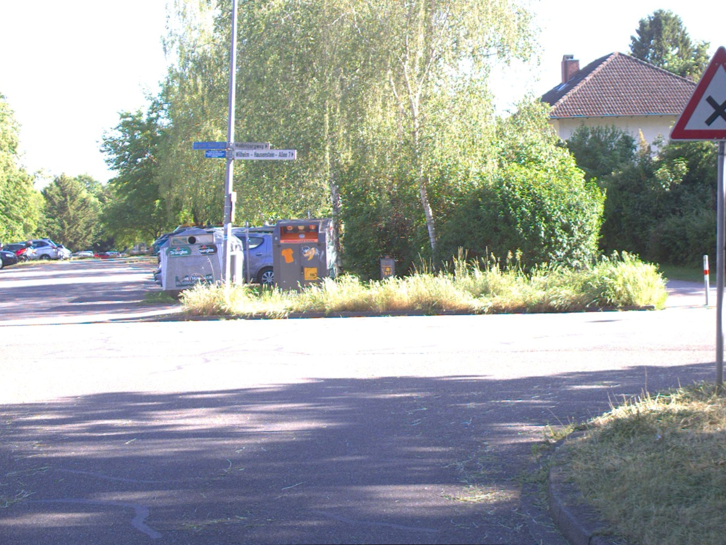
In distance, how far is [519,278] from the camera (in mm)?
30760

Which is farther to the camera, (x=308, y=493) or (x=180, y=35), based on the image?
(x=180, y=35)

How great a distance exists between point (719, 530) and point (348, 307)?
23521 mm

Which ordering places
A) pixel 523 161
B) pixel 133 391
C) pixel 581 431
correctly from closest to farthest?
pixel 581 431 → pixel 133 391 → pixel 523 161

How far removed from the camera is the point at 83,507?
916 cm

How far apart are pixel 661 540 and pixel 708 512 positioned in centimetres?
61

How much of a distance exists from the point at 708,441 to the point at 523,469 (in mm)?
1229

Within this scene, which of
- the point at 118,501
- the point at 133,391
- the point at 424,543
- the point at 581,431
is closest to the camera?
the point at 424,543

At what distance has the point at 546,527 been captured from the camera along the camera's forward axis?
8.35 metres

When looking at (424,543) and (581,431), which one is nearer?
(424,543)

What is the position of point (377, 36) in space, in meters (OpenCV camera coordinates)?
(0.32, -5.18, 34.39)

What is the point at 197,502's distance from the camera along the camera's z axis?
918 cm

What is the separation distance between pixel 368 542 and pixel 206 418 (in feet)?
17.9

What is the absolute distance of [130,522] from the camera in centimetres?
866

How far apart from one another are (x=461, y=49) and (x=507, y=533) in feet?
88.0

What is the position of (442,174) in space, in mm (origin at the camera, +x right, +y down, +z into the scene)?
(1774, -2187, 34822)

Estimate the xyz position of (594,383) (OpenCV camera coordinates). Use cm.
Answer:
(228, 109, 1534)

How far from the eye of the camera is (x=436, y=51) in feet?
116

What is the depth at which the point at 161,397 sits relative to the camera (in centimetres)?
1500

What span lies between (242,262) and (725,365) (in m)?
16.7

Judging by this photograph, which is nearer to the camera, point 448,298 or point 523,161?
point 448,298

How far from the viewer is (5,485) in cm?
1001

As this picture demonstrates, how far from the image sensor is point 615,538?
291 inches
